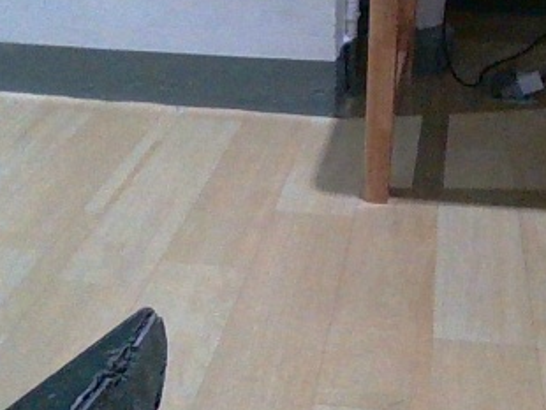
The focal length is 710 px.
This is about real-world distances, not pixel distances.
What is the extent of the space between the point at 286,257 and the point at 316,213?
0.374 feet

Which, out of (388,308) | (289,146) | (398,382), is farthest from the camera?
(289,146)

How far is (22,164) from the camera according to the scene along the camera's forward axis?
1.218m

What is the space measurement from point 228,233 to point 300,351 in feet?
0.852

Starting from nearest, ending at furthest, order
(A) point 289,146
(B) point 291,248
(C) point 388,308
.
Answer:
(C) point 388,308 → (B) point 291,248 → (A) point 289,146

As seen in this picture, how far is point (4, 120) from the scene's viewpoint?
4.457ft

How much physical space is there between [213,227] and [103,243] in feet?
0.502

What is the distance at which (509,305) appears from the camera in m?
0.866

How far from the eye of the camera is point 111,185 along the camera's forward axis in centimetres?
115.3

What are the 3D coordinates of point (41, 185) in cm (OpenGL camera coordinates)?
(-35.7, 3.1, -116.2)

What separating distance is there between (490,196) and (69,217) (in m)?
0.639

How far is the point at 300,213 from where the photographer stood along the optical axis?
41.86 inches

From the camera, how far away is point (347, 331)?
33.39 inches

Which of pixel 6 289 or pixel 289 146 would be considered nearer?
pixel 6 289

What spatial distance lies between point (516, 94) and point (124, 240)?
840 millimetres

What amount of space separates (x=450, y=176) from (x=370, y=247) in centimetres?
23.7

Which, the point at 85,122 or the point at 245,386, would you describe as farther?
the point at 85,122

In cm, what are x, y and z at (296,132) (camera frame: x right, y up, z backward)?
(4.6, 13.1, -128.3)

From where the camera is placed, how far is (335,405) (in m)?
0.752

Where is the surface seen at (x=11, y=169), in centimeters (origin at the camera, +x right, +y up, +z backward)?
(-41.7, 5.8, -120.8)

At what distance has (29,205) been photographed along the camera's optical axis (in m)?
1.117

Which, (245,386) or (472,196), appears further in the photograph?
(472,196)

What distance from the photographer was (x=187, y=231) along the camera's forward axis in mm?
1039
